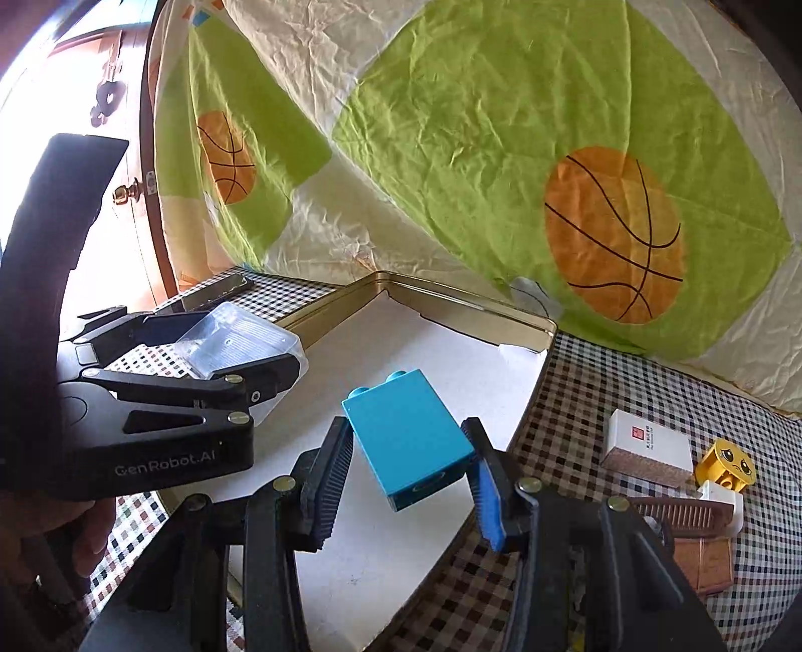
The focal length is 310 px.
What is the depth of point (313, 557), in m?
0.13
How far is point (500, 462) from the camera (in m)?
0.09
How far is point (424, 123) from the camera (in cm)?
23.6
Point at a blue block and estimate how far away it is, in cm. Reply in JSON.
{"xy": [416, 449], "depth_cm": 9.3}
